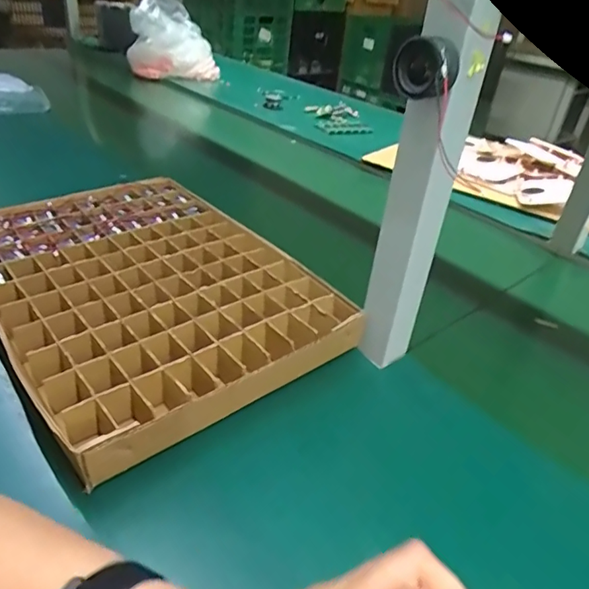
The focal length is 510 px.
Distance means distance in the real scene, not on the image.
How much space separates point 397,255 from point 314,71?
252.5 cm

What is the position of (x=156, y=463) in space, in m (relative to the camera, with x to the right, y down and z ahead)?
(-0.109, 0.133, 0.400)

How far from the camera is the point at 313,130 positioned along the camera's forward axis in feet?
3.621

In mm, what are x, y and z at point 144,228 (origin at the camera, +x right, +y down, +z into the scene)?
(-179, -79, 601)

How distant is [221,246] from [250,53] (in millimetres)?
2091

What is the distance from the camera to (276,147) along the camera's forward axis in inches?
66.71

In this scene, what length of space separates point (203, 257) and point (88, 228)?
0.484 feet

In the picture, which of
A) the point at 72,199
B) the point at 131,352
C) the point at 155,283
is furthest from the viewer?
the point at 72,199

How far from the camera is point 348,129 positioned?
110.9cm

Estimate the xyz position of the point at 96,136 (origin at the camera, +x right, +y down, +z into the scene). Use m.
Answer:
(-0.520, -0.414, 1.322)

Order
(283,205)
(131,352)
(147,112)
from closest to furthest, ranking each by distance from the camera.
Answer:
(131,352), (147,112), (283,205)

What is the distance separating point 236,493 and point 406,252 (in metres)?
0.247

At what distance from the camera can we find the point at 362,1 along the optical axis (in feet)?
8.130

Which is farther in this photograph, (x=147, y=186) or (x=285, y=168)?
(x=285, y=168)

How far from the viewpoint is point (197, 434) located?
42.1 cm

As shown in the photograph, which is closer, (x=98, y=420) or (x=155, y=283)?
(x=98, y=420)

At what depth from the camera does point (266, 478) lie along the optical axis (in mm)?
439

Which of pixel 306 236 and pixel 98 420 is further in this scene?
pixel 306 236

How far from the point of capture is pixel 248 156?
1.644 metres

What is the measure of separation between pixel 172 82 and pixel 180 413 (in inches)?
44.40

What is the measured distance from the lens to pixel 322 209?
83.23 inches

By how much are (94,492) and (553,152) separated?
3.131 feet

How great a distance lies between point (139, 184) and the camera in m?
0.680
